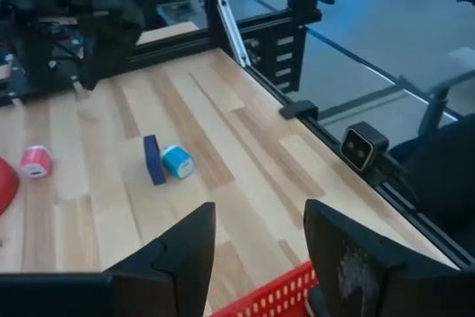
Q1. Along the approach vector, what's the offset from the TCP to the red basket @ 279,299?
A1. 8.5 centimetres.

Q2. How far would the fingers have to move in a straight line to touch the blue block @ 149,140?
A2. 30.5 centimetres.

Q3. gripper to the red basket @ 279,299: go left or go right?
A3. Right.

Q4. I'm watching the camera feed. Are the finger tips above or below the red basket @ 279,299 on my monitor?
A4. Above.

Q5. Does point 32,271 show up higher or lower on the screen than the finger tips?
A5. Lower.

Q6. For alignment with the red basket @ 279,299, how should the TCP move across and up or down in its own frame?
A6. 2.5 centimetres to the right, 13.2 centimetres down.

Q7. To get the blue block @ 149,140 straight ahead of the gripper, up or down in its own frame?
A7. Down.

